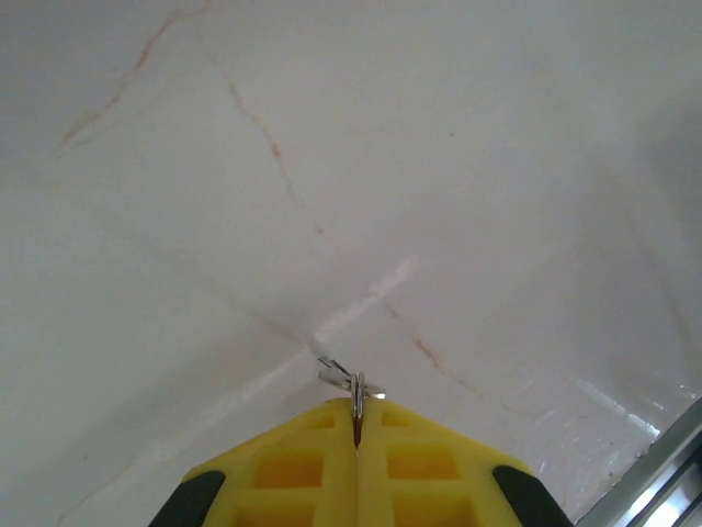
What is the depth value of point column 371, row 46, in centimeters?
Approximately 11.1 cm
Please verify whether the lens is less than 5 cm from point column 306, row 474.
No
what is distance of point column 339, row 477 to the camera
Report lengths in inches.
Approximately 2.5 in
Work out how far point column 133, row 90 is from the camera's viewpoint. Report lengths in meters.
Approximately 0.092 m
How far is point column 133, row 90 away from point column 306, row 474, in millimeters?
Approximately 85 mm
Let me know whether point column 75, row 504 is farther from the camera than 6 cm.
Yes
